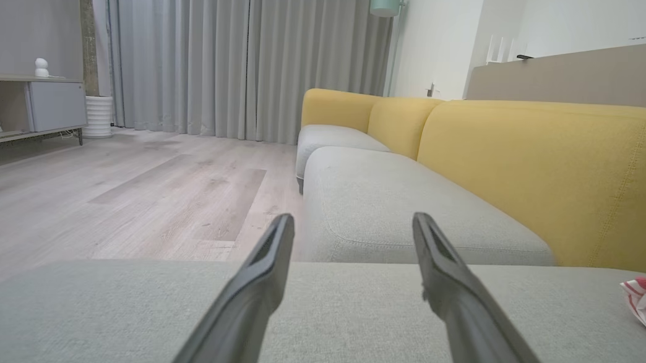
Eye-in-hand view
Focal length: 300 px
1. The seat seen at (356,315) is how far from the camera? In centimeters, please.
Roughly 30.4 centimeters from the viewpoint.
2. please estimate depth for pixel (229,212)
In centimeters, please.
It's about 150.7 centimeters away.
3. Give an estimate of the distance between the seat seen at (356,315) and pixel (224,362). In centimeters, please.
That's roughly 27.2 centimeters.
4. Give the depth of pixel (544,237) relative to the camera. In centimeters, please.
About 72.0 centimeters.
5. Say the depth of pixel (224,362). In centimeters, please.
Somewhere near 5.9 centimeters.
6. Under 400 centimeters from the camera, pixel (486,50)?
yes
